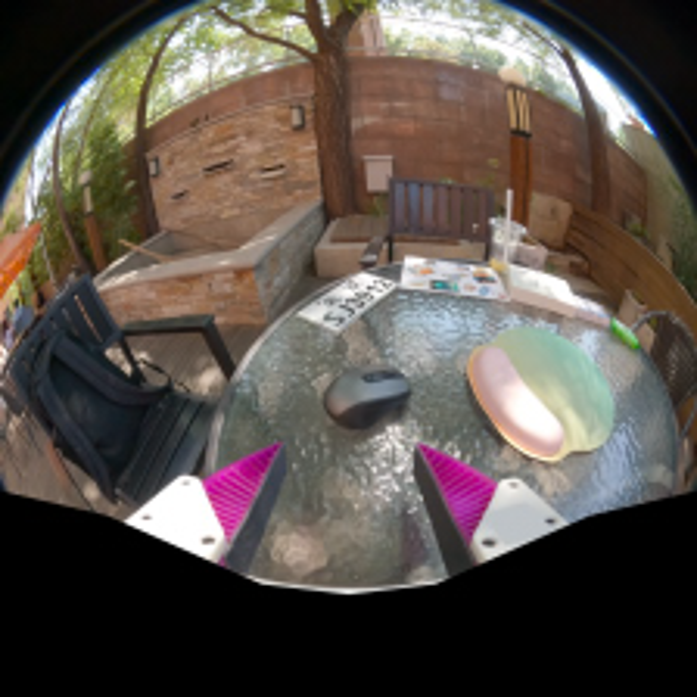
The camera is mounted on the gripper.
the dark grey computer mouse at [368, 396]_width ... 0.081 metres.
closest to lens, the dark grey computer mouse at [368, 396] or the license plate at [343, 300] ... The dark grey computer mouse.
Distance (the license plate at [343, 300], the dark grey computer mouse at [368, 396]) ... 0.232 metres.
